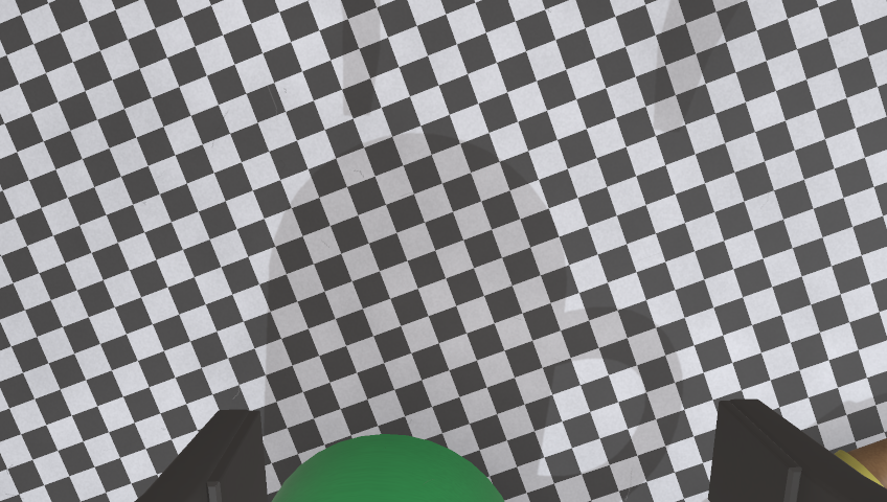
The spot at pixel (456, 493) lies roughly 2.3 inches from the fingertips.
The forward offset of the spot at pixel (841, 110) from the gripper's fingertips along the approach axis is 2.8 inches.
Moving straight along its axis, the tool tip reaches the level of the spot at pixel (745, 246) after 2.7 inches.
The horizontal and vertical correction to target the spot at pixel (745, 246) is 3.1 inches right and 0.8 inches up.
In the left-right direction, the spot at pixel (841, 110) is displaced from the claw by 4.0 inches right.
